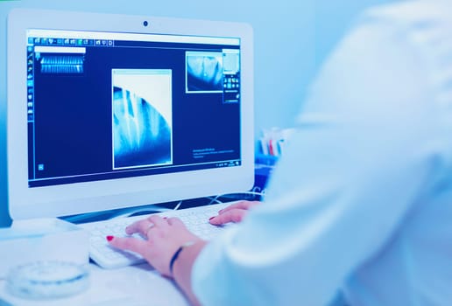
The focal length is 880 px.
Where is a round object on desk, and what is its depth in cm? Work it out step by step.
Position in the image: (47, 280)
Endpoints: (6, 282), (88, 277)
Size in pixels = √((88 − 6)² + (282 − 277)²) = 82 px
True size ≈ 11.2 cm
Distance from the camera = focal length × true size / size in pixels = 880 × 11.2 / 82 = 120.2 cm
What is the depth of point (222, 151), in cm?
164.6
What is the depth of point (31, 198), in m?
1.414
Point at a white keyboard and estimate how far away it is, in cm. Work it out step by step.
Position in the image: (119, 225)
Endpoints: (89, 247), (229, 204)
Size in pixels = √((229 − 89)² + (247 − 204)²) = 146 px
True size ≈ 24.2 cm
Distance from the camera = focal length × true size / size in pixels = 880 × 24.2 / 146 = 145.9 cm
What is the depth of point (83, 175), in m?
1.463
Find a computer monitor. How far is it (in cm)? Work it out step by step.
Position in the image: (124, 110)
Endpoints: (9, 119), (252, 101)
Size in pixels = √((252 − 9)² + (119 − 101)²) = 244 px
True size ≈ 41.6 cm
Distance from the camera = focal length × true size / size in pixels = 880 × 41.6 / 244 = 150.0 cm
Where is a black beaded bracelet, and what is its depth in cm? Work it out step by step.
Position in the image: (178, 253)
Endpoints: (170, 273), (190, 240)
Size in pixels = √((190 − 170)² + (273 − 240)²) = 39 px
True size ≈ 5.5 cm
Distance from the camera = focal length × true size / size in pixels = 880 × 5.5 / 39 = 124.1 cm
